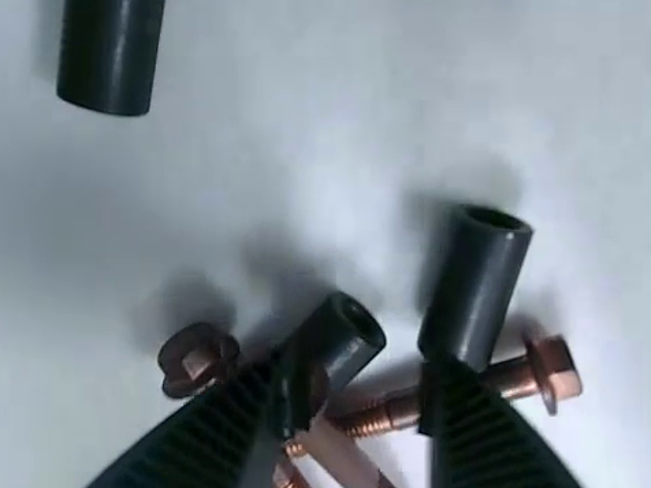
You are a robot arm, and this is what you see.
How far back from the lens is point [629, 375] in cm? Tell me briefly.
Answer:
From the viewpoint of this photo, point [629, 375] is 14.4 centimeters away.
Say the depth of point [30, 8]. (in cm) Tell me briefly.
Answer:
Seen from the camera, point [30, 8] lies at a depth of 12.0 centimeters.
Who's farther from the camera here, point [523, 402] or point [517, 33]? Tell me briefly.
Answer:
Of the two, point [523, 402] and point [517, 33], the farther is point [523, 402].
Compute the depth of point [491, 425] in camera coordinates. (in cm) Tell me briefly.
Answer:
The camera sees point [491, 425] at a depth of 10.6 centimeters.
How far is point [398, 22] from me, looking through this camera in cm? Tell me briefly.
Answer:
From the lens, point [398, 22] is about 11.8 centimeters away.
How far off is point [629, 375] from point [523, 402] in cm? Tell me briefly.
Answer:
The distance of point [523, 402] from point [629, 375] is about 2.6 centimeters.
